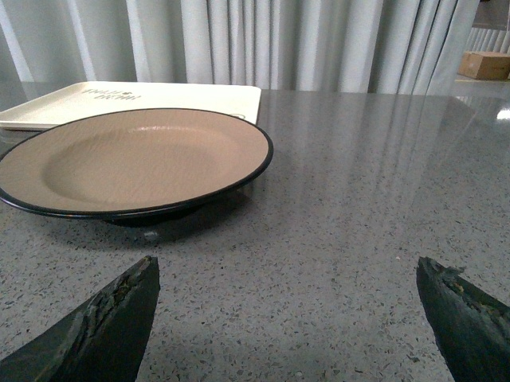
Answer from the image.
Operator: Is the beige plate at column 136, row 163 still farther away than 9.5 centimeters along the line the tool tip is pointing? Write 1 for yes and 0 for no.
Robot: 1
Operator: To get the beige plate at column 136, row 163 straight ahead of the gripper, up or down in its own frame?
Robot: down
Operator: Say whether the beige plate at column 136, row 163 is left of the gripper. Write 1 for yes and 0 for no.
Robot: 1
